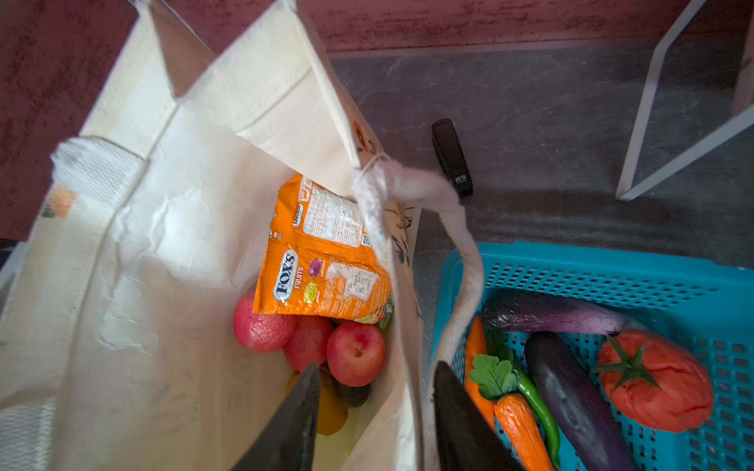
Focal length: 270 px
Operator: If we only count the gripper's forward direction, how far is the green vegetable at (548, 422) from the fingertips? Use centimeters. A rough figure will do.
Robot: 9
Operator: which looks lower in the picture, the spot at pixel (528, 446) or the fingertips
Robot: The spot at pixel (528, 446)
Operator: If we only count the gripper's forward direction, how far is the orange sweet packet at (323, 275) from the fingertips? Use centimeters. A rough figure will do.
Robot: 14
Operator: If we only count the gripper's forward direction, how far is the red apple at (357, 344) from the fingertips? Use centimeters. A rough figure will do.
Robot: 13
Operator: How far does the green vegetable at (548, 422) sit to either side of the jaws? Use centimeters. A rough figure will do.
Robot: right: 18
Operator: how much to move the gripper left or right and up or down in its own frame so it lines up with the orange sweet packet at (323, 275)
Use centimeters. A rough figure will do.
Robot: left: 4 and down: 6
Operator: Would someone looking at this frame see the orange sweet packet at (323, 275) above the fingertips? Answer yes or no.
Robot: Yes
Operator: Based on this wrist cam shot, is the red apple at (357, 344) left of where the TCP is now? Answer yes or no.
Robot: Yes
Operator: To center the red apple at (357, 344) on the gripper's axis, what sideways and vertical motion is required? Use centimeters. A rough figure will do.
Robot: left: 1 and down: 13
